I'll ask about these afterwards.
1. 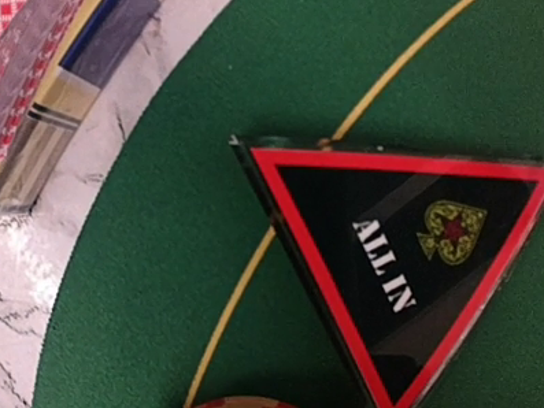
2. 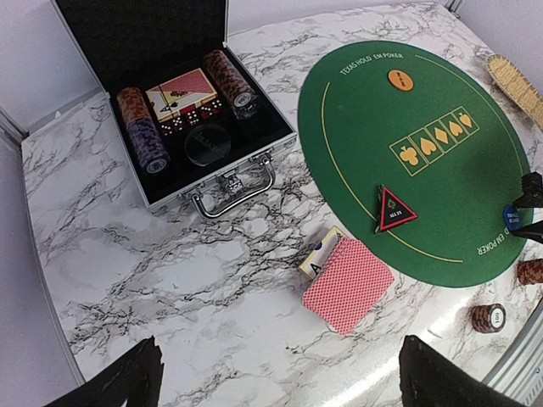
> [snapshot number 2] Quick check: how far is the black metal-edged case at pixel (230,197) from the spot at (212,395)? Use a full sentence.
Measured in 3D, the distance from the black metal-edged case at pixel (230,197) to the spot at (212,395) is 23.8 cm.
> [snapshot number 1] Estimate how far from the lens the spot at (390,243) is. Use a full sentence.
The distance between the lens and the spot at (390,243) is 8.4 cm.
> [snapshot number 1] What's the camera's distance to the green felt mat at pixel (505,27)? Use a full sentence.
Along the camera's viewing axis, the green felt mat at pixel (505,27) is 9.3 cm out.
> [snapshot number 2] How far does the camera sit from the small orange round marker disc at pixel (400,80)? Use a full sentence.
The camera is separated from the small orange round marker disc at pixel (400,80) by 44.9 cm.
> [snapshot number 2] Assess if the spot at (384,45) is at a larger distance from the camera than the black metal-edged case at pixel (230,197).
Yes.
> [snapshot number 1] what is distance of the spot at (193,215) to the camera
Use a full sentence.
The camera depth at the spot at (193,215) is 9.7 cm.
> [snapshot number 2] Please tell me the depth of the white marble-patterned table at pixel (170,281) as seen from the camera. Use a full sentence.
The camera sees the white marble-patterned table at pixel (170,281) at a depth of 31.2 cm.
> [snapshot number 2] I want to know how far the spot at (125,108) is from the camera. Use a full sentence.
The estimated depth of the spot at (125,108) from the camera is 33.6 cm.
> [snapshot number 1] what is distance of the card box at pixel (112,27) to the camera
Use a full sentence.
The camera is separated from the card box at pixel (112,27) by 8.8 cm.
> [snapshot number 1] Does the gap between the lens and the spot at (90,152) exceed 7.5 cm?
Yes.
